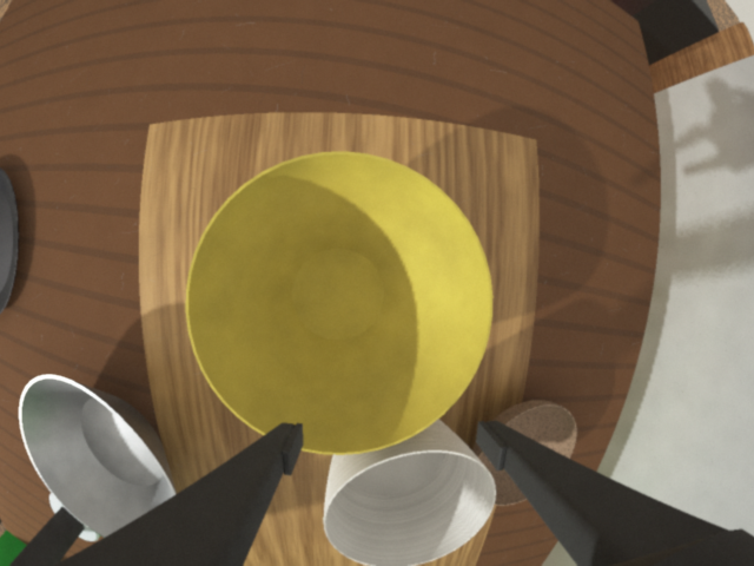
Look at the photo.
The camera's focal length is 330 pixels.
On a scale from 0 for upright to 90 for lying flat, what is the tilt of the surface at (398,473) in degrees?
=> ~90 degrees
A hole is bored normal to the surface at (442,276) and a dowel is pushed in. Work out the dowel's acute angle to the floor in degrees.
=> ~31 degrees
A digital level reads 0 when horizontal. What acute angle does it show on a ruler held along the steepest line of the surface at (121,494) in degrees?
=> ~56 degrees
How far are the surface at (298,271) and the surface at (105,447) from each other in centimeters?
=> ~29.8cm
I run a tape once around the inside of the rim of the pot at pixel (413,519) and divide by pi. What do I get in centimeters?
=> ~12.2cm
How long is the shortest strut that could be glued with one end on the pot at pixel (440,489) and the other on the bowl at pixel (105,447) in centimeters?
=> ~12.4cm
